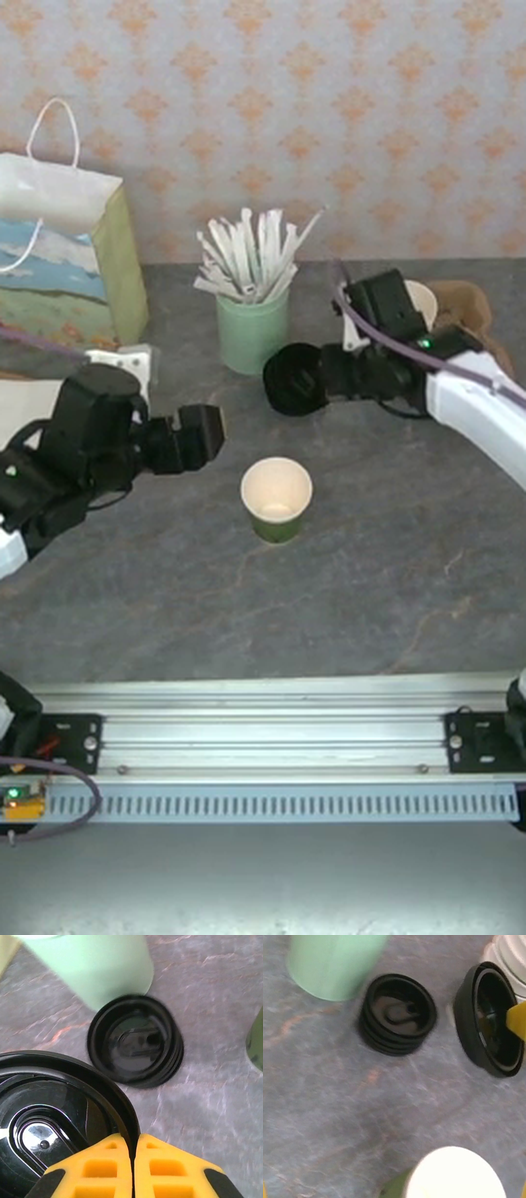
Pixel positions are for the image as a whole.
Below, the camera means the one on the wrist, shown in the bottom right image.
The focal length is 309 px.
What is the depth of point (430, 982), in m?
0.474
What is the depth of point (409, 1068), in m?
0.395
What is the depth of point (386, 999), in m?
0.370
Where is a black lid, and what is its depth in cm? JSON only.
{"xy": [491, 1017], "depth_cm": 26.5}
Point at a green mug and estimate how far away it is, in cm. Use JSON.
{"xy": [342, 939], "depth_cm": 30.1}
